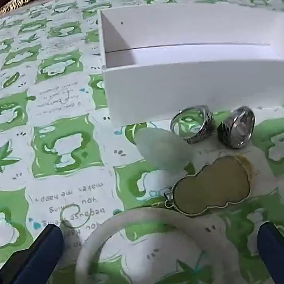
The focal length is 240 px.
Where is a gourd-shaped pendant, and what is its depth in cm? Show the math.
Location: (213, 186)
Edges: (202, 168), (215, 208)
Apparent size = sqrt((215 - 202)^2 + (208 - 168)^2) = 42 px
Actual size ≈ 2.3 cm
Distance = focal length * actual size / apparent size = 240 * 2.3 / 42 = 13.1 cm
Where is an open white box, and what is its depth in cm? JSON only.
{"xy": [210, 84], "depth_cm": 14.2}
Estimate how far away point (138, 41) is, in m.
0.200
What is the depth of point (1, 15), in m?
0.333
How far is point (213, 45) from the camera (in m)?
0.216
